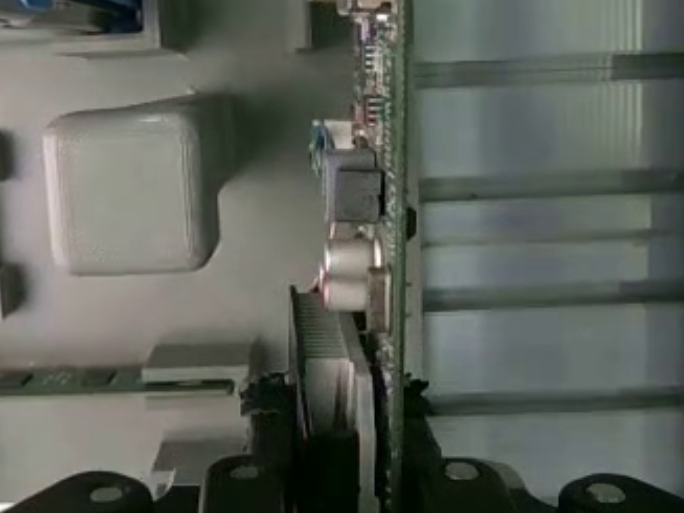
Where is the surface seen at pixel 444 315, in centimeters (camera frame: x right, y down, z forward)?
(3.6, 2.0, 30.1)

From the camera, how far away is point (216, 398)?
0.886 feet

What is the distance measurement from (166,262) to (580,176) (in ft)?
0.611

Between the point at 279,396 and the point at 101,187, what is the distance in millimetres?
47

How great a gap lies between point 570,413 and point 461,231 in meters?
0.078

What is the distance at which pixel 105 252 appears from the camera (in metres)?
0.143

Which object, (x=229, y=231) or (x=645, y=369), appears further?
(x=645, y=369)

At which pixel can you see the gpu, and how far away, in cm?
(379, 195), 13.4 cm

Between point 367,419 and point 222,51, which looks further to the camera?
point 222,51

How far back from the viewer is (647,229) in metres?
0.294

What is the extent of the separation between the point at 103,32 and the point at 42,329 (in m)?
0.115

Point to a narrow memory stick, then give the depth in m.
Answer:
[40, 384], 0.278 m

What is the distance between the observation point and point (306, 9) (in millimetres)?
233

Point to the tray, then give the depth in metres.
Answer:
(229, 55), 0.272 metres

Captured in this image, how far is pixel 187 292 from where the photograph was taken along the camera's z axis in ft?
0.949

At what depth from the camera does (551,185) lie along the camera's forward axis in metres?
0.290

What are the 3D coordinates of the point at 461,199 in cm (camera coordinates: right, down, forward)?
(4.1, -2.0, 29.1)

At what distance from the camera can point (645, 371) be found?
0.306 meters

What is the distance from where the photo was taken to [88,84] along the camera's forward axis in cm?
27.1

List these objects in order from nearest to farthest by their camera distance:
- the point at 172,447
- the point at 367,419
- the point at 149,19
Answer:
the point at 367,419 → the point at 149,19 → the point at 172,447
